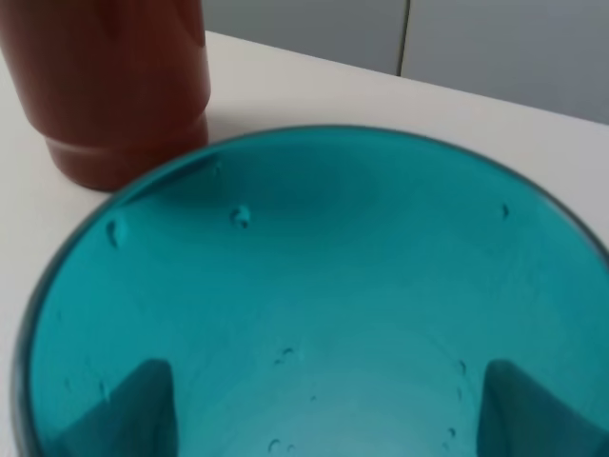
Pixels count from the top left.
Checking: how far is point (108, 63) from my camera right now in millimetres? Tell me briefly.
Estimated at 190mm.
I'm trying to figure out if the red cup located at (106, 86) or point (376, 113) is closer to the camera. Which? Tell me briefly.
Looks like the red cup located at (106, 86).
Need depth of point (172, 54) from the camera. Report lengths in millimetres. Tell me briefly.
200mm or so.
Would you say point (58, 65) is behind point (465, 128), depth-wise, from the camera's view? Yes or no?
No.
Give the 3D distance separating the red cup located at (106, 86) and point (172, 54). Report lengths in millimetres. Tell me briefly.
Straight line: 25mm.
